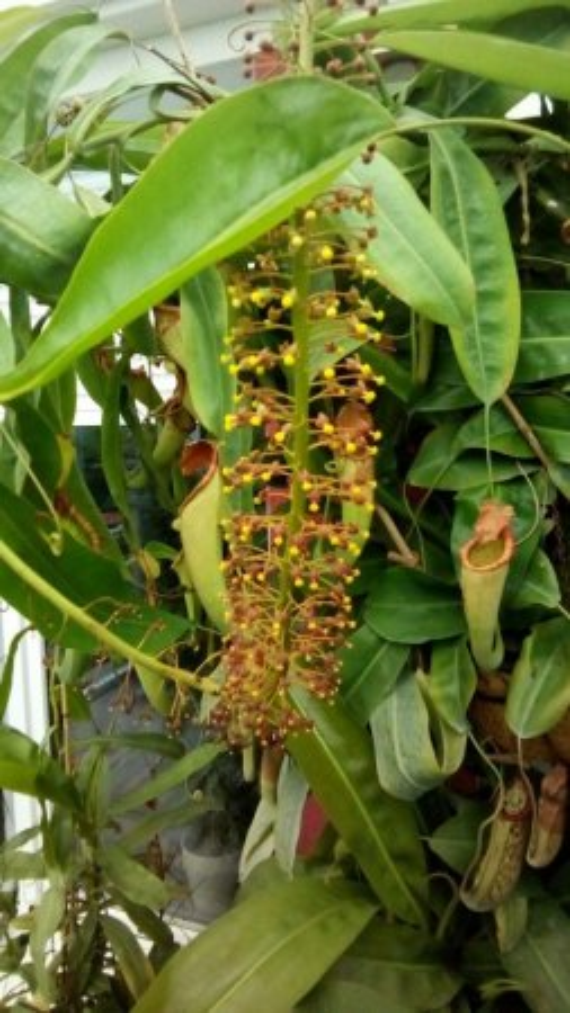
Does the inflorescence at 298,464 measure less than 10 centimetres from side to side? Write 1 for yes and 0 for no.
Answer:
1
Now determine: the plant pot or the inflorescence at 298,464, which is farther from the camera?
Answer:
the plant pot
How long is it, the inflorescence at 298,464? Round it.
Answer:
27 centimetres
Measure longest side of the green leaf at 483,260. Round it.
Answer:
13 centimetres
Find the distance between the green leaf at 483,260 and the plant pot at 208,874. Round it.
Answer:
84 centimetres
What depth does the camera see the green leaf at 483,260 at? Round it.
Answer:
71 centimetres
